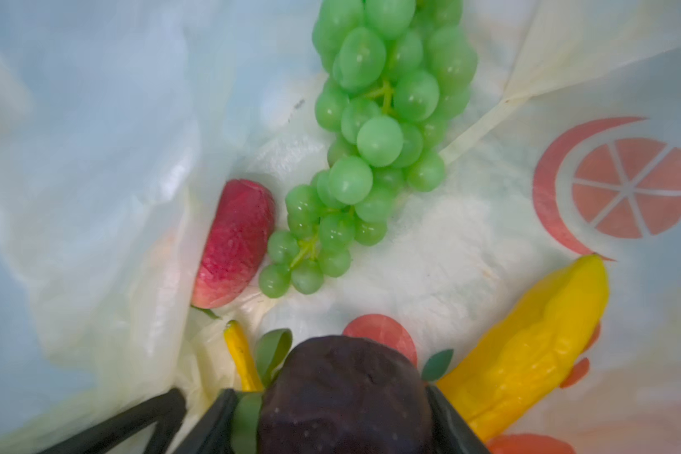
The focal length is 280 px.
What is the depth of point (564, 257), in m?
0.14
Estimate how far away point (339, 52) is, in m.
0.12
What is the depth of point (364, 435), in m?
0.07
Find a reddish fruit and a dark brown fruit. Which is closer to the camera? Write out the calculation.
Reddish fruit: at (243, 224), depth ≈ 15.3 cm
Dark brown fruit: at (346, 414), depth ≈ 7.0 cm
Comparison: 7.0 < 15.3
Closer to the camera: dark brown fruit
